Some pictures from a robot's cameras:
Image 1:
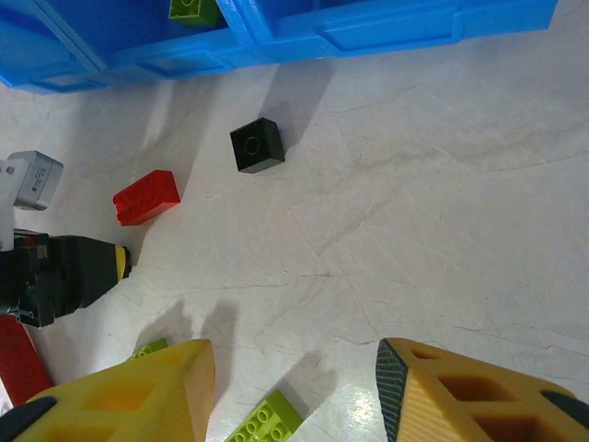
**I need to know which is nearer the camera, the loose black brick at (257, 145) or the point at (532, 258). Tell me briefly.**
It looks like the point at (532, 258) is nearer.

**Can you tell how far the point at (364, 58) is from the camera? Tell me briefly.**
Depth: 24.6 cm.

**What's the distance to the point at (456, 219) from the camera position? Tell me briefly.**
Close to 22.3 cm.

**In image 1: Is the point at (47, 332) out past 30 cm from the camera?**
yes

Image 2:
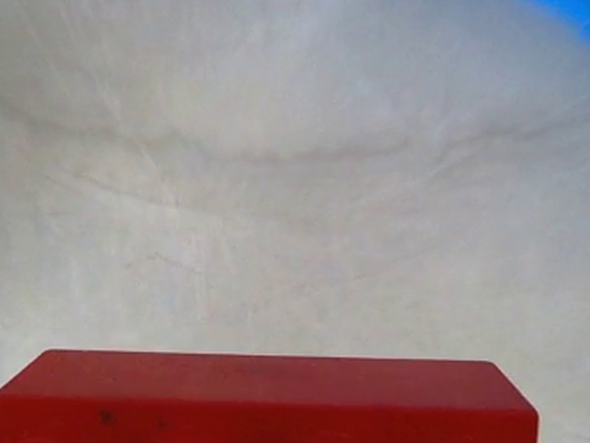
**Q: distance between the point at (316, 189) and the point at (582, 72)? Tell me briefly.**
About 7.5 cm apart.

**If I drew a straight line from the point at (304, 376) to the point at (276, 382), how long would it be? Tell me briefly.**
0.4 cm or so.

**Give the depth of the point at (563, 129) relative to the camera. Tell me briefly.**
Approximately 17.9 cm.

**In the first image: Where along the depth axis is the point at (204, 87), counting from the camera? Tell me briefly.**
The camera is 31.3 cm from the point at (204, 87).

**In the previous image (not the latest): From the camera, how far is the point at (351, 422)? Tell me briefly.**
I'd say 26.0 cm.

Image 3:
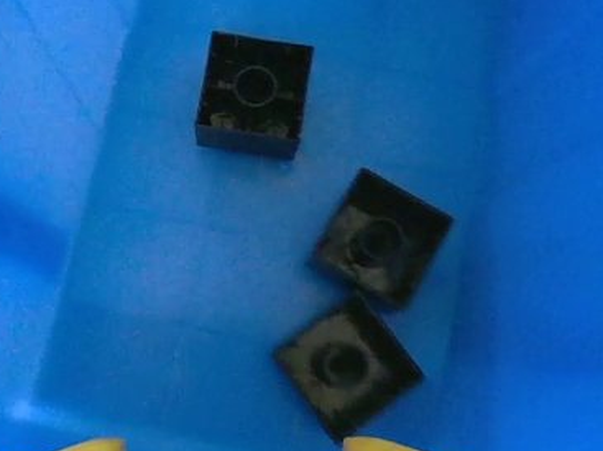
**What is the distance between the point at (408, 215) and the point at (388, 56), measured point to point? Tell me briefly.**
About 6.5 cm apart.

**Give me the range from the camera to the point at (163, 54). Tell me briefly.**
Depth: 21.8 cm.

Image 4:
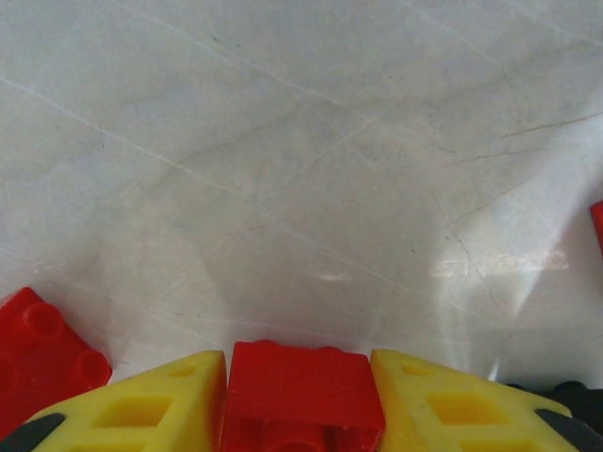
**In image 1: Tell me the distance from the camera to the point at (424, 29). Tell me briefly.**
19.0 cm, roughly.

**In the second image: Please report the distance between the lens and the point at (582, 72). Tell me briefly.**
Looks like 17.9 cm.

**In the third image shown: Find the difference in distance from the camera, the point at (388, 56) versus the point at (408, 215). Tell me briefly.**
It's 3.3 cm deeper.

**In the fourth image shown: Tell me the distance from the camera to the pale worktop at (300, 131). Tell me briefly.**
Approximately 7.6 cm.

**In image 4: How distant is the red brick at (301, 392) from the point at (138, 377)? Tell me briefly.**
Just about 3.3 cm.

